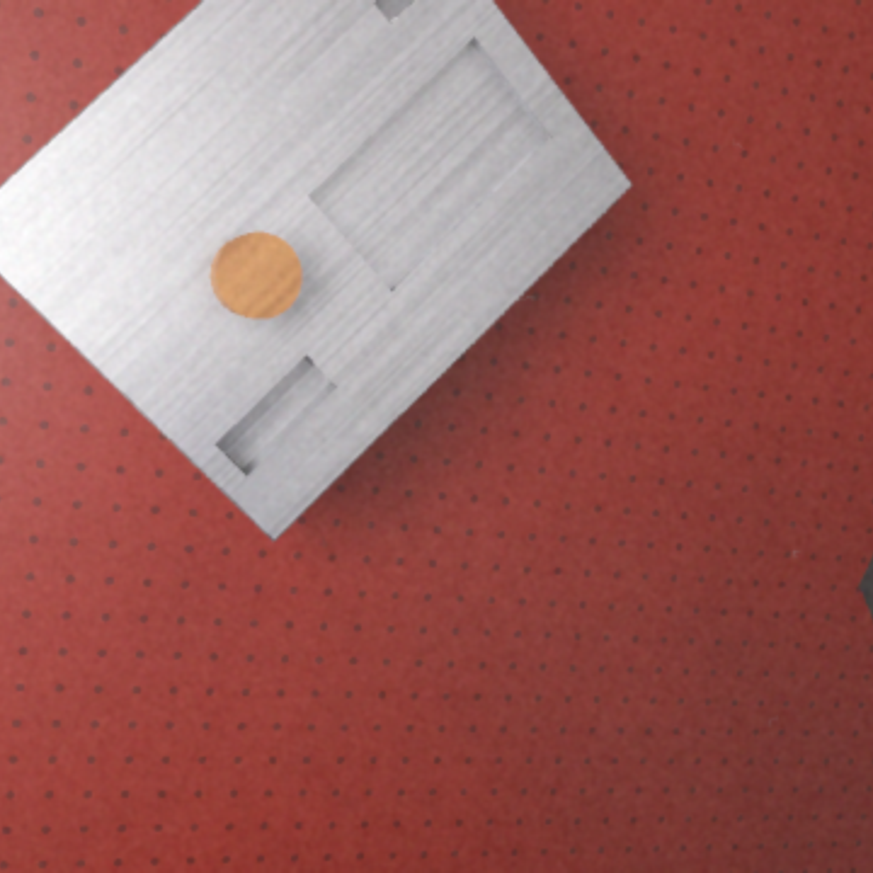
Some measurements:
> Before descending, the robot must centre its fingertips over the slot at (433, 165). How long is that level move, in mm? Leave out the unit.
68
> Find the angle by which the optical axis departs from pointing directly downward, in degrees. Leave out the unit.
21
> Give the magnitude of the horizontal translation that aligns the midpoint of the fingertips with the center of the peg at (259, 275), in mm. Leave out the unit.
33
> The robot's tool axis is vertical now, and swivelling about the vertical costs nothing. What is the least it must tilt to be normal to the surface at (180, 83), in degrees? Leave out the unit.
0
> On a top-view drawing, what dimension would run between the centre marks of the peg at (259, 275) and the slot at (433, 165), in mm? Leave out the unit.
47
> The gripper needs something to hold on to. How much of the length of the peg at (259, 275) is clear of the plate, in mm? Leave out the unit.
11
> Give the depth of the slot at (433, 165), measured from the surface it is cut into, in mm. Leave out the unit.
4
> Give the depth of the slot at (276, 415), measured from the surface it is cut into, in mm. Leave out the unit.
8
